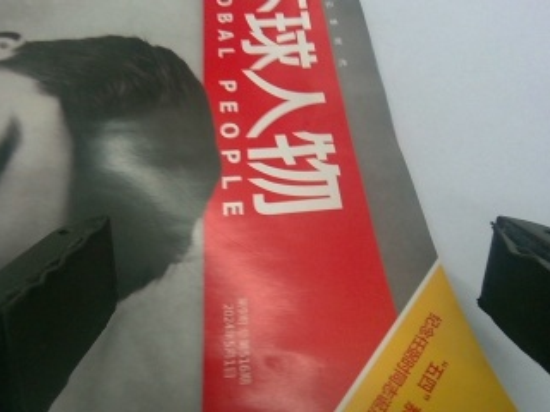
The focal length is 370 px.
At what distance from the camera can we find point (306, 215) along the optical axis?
11.4 centimetres

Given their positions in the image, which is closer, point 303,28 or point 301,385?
point 301,385

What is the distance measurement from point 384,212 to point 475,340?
43mm

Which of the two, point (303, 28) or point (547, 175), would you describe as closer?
point (547, 175)

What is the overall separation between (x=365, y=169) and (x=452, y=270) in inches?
1.60

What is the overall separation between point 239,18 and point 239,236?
0.096m

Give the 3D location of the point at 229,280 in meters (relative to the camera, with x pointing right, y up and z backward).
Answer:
(-0.013, -0.021, -0.104)

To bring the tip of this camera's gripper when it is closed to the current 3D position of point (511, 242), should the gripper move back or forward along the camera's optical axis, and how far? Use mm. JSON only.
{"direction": "back", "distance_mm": 36}

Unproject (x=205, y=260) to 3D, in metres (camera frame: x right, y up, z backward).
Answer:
(-0.020, -0.016, -0.107)

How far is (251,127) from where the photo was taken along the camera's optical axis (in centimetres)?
12.8

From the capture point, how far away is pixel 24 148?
0.121 m

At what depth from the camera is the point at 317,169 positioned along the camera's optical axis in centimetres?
12.2

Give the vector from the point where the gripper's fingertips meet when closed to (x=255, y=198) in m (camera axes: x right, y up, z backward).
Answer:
(-0.012, 0.009, -0.003)

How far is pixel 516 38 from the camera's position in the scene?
0.156 m

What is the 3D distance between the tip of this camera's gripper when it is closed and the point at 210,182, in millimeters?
30

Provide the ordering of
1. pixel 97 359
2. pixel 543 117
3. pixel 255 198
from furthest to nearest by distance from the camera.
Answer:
pixel 543 117 → pixel 255 198 → pixel 97 359

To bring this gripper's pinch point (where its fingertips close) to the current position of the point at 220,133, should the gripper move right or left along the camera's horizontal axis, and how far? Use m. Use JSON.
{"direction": "left", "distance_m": 0.024}

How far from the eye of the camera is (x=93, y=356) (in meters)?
0.095

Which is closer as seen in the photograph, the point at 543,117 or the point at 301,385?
the point at 301,385

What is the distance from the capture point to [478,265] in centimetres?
11.2

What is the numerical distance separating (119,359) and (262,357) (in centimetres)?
3.7

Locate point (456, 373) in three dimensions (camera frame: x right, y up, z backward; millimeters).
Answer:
(46, -43, -96)

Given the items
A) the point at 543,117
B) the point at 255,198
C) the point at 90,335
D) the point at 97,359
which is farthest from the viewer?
the point at 543,117

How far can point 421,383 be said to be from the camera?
9.4cm

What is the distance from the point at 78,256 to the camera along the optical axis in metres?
0.071

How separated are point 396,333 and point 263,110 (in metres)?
0.083

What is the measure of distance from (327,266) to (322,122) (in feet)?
0.171
